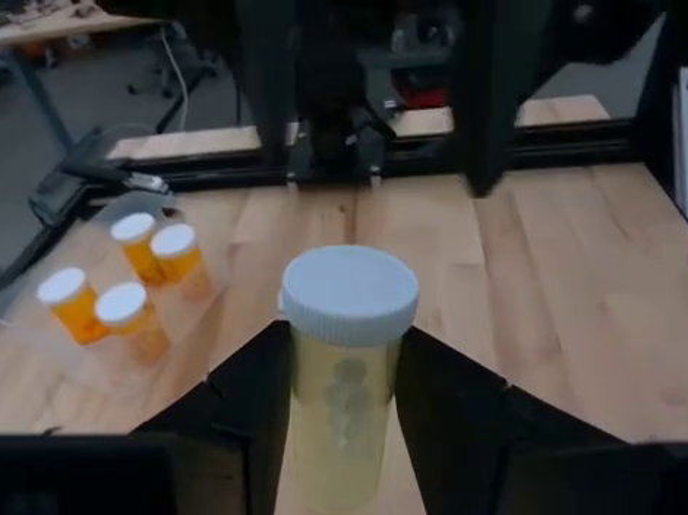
**Question:** Looking through the back of a transparency of this image, is the white cap seen at 350,291 on the right or left of the medicine bottle seen at 66,294?
**Answer:** left

**Question:** Pushing the medicine bottle seen at 66,294 rightward: does that bring it nearer the image centre?
**Answer:** yes

**Question:** Suppose a depth sensor read the white cap seen at 350,291 as exactly as far away as the medicine bottle seen at 66,294, and the reading for the medicine bottle seen at 66,294 was accurate. Was the reading for the white cap seen at 350,291 too high or too low?
**Answer:** too high

